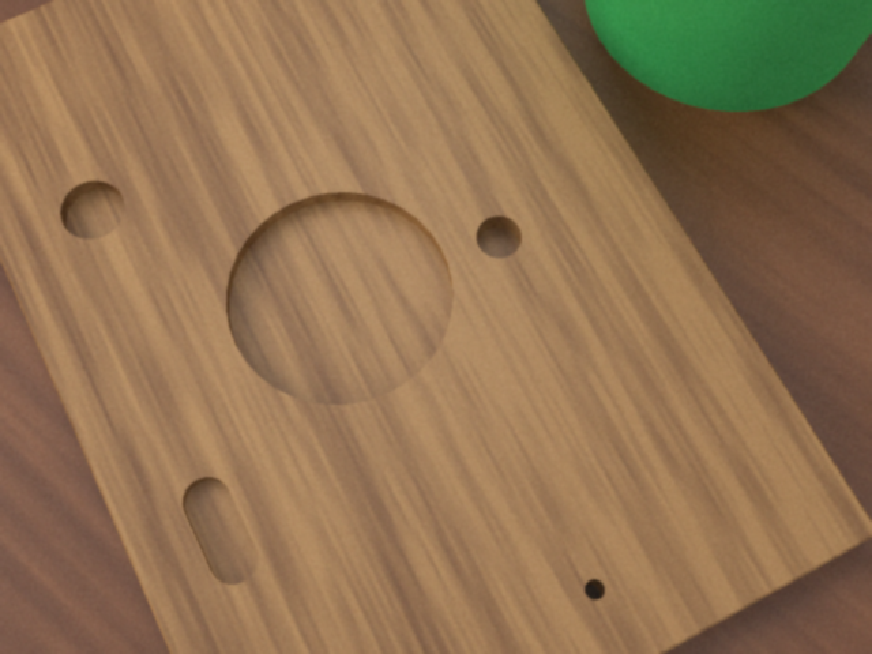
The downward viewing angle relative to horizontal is 71 degrees.
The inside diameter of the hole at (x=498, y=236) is 0.01 metres.
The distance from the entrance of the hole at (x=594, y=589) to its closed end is 0.01 metres.
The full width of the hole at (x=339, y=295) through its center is 0.05 metres.
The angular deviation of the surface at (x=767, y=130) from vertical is 90 degrees.
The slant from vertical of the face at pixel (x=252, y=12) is 90 degrees.
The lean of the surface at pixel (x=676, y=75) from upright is 4 degrees.
